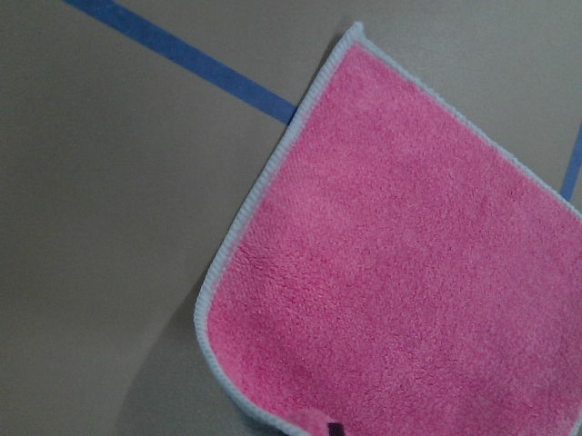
Question: Which is nearer to the camera, would you say: the point at (516, 118) or the point at (342, 256)?
Answer: The point at (342, 256)

Question: How far off is the point at (173, 316) from the point at (516, 118) in centimetres?
Answer: ~21.8 cm

Question: How far is the point at (173, 316) from where the picture was taken in centimetres?
Answer: ~18.3 cm

Question: From where the camera stands, is the point at (29, 134) or the point at (396, 415) closer?
Answer: The point at (29, 134)

Question: Estimate how far the point at (88, 190) lies from the point at (396, 415) in the physical scene. Give it in centimetres.
Answer: ~18.2 cm

Question: Tell me the distance between the camera and the point at (88, 190). Give it in centimetres.
Answer: ~17.2 cm

Question: What's the range from the camera to the point at (186, 64) in centimetres?
Answer: ~18.5 cm

